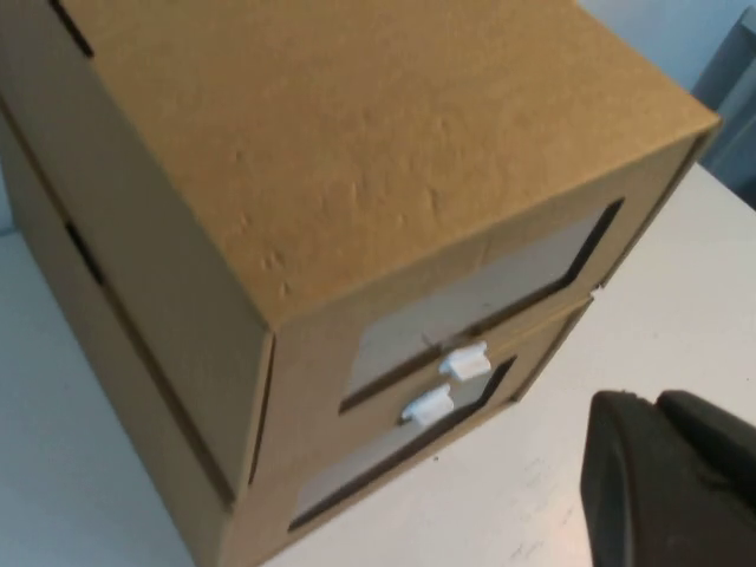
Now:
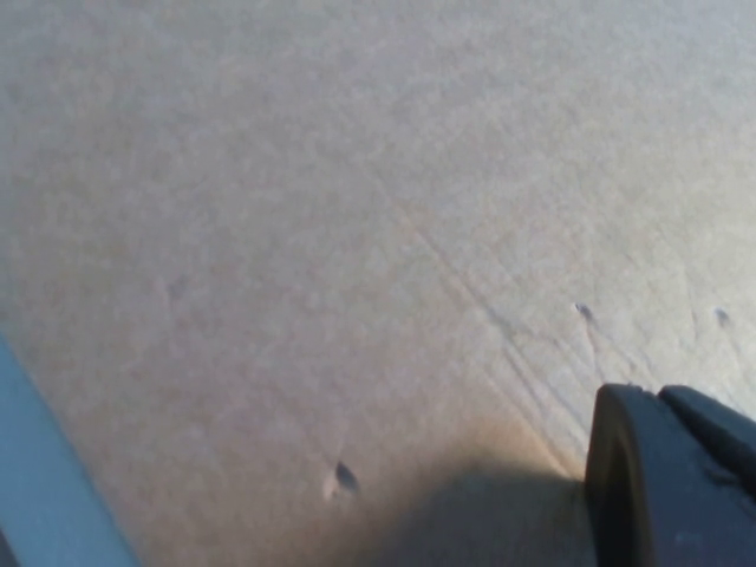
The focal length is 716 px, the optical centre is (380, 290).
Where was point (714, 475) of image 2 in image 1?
on the gripper
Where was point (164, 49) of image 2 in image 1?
out of view
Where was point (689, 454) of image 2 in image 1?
on the gripper
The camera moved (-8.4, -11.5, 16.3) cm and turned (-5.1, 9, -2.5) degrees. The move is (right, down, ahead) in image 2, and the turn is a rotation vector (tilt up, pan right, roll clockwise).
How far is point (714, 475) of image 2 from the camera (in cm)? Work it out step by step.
Same point in image 1: it moves with the camera, so can't triangulate
Depth ≈ 7.7 cm
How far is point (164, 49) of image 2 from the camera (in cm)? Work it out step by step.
Same point in image 1: out of view, so can't triangulate
Depth ≈ 11.3 cm
